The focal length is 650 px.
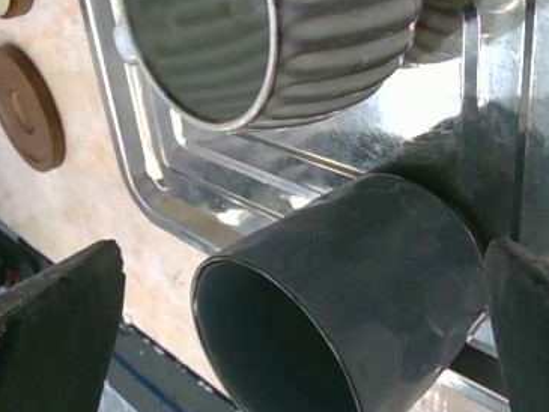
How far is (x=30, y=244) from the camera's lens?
728mm

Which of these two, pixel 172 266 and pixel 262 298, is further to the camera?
pixel 172 266

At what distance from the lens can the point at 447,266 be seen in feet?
0.797

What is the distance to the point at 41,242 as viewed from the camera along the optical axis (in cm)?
69.3

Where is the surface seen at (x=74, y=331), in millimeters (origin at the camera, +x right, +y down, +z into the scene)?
(-35, 22, 120)

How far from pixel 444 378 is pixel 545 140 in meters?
0.134

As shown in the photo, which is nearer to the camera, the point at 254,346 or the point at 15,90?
the point at 254,346

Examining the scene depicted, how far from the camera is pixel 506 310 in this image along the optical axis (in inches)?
5.19

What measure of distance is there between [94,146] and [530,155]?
1.160 ft

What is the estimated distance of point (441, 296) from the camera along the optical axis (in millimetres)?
238

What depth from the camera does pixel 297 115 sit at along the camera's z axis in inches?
8.03

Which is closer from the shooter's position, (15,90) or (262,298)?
(262,298)

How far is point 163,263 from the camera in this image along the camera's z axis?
494mm

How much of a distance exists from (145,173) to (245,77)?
8.82 inches

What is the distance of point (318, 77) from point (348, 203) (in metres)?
0.072

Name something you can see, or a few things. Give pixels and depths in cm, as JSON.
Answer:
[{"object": "dark teal cup", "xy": [345, 312], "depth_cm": 21.5}]

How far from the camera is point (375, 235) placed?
0.782ft

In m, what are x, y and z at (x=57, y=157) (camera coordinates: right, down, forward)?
(-0.177, -0.041, 0.544)
